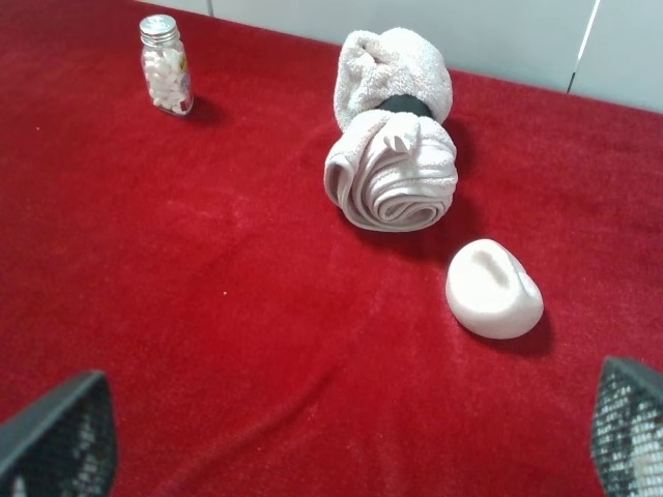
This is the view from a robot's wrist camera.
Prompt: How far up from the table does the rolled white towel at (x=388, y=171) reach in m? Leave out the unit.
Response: 0.097

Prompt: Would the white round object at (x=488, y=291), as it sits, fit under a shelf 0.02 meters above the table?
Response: No.

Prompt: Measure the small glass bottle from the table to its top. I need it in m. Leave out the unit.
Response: 0.080

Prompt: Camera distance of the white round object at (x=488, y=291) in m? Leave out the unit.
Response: 0.426

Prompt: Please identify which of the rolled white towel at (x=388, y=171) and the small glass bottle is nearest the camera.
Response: rolled white towel

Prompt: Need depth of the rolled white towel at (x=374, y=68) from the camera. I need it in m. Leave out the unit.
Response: 0.510

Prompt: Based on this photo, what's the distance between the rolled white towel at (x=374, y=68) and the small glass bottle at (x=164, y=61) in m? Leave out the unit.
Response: 0.195

